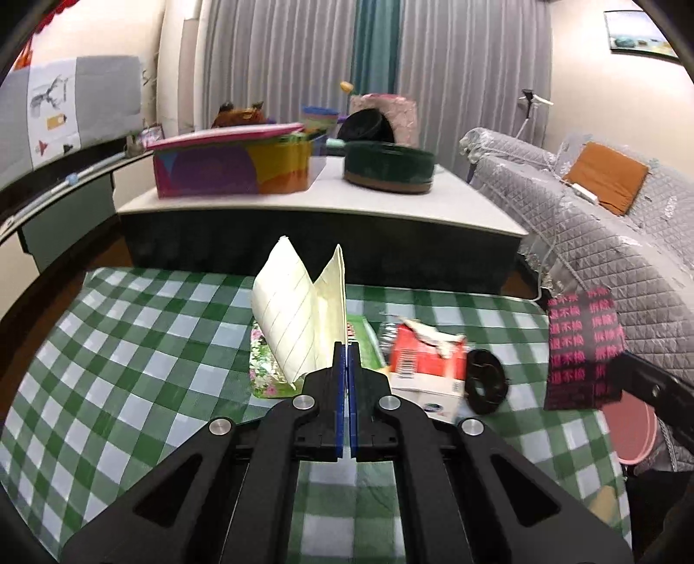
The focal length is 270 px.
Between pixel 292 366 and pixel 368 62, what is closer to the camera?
pixel 292 366

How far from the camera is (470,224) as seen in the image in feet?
0.941

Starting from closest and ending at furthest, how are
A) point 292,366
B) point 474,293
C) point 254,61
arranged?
point 292,366 → point 474,293 → point 254,61

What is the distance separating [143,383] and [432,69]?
2.309 meters

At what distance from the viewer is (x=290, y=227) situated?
298mm

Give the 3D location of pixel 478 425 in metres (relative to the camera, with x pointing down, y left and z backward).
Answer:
(0.042, -0.039, -0.063)

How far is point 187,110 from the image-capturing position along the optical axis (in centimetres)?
129.2

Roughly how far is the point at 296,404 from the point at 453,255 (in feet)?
0.939

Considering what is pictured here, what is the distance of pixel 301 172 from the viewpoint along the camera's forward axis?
12.34 inches

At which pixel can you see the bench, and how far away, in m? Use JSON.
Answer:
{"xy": [130, 347], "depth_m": 0.214}

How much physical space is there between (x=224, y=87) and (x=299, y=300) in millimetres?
2319

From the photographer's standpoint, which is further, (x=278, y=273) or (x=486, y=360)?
(x=486, y=360)

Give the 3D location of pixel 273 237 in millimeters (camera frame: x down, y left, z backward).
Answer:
(-54, 88, -305)

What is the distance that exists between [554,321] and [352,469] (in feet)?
0.560

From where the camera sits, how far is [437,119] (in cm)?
171.3

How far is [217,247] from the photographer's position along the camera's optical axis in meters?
0.314

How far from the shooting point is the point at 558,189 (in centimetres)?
77.3

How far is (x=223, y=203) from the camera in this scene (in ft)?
0.945

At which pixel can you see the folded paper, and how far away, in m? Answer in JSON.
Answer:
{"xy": [299, 316], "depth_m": 0.139}
